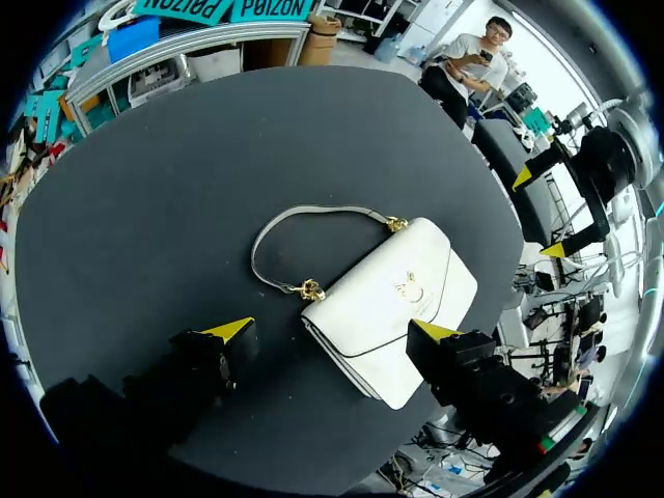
(1) Report the depth value at the surface at x=244, y=279. No need to be exact. Spell it out.
Solution: Twenty-one centimetres
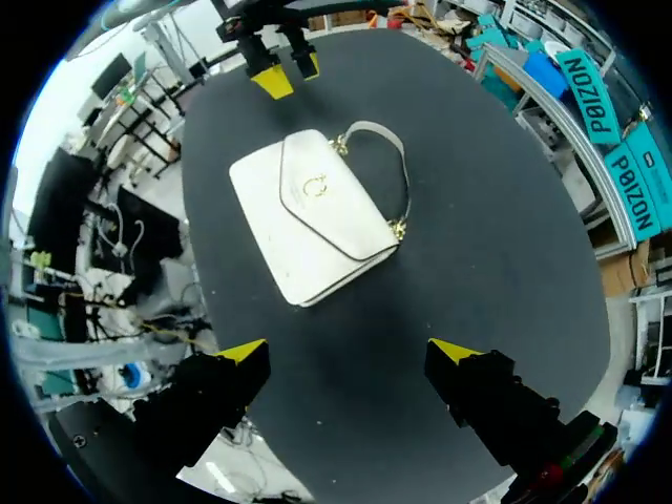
(2) Report the depth value at the bag at x=315, y=226. No need to be exact. Spell it out.
Solution: Twenty-three centimetres
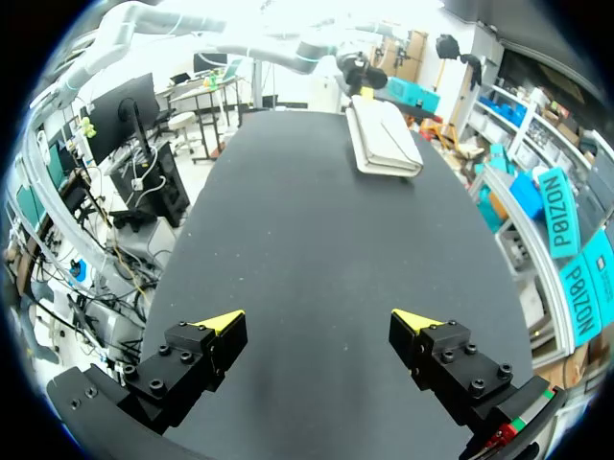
(3) Report the depth value at the surface at x=248, y=242. No need to be exact. Spell it out.
Solution: Thirty centimetres
